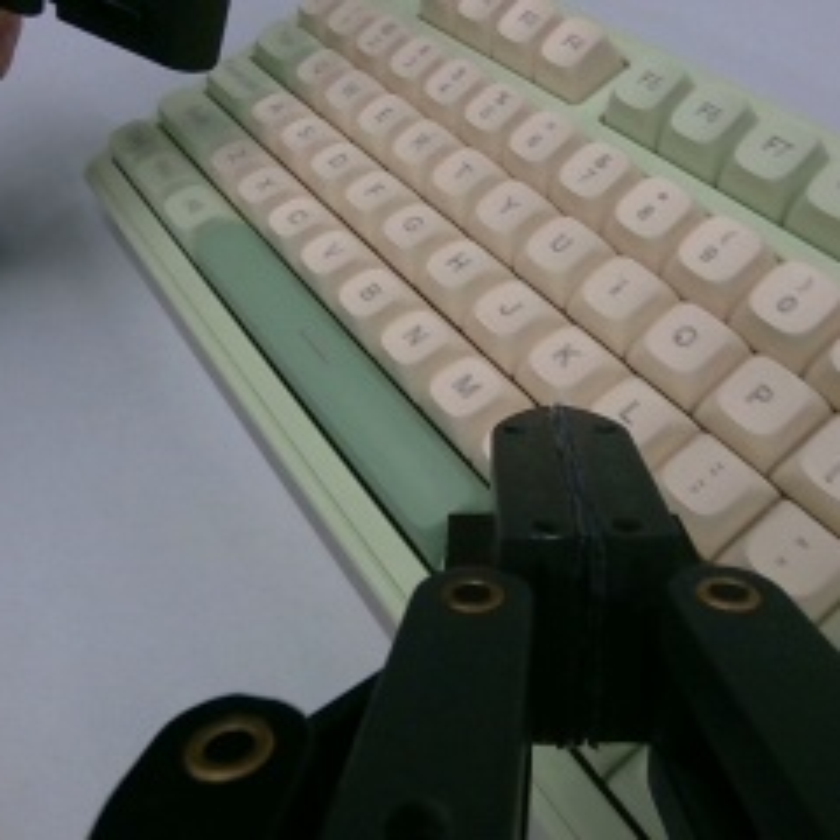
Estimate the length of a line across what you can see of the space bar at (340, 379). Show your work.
Physical span: about 1.7 cm
Endpoints: (307, 407), (366, 358)
Span in the image = sqrt((366 - 307)^2 + (407 - 358)^2) = 77 px
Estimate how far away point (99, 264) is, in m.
0.253
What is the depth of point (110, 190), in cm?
23.5
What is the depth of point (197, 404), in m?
0.209
